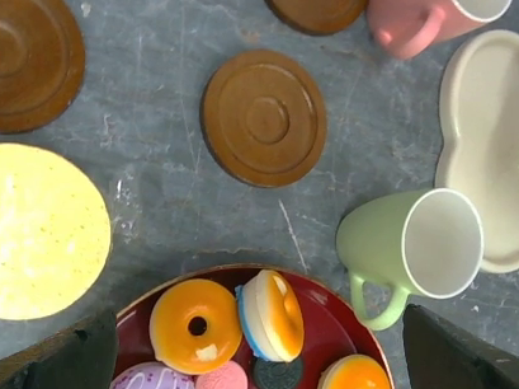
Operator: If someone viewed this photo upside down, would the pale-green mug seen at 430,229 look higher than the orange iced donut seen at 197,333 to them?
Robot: no
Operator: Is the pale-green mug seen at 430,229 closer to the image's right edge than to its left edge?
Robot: yes
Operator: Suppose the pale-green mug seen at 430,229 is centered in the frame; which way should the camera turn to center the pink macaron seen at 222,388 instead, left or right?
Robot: left
